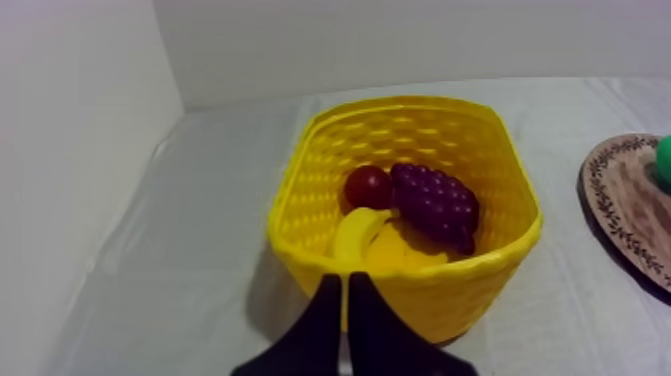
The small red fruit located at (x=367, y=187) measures 0.049 m across.
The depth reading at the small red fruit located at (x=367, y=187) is 0.390 m.
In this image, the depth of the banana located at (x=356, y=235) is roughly 0.343 m.
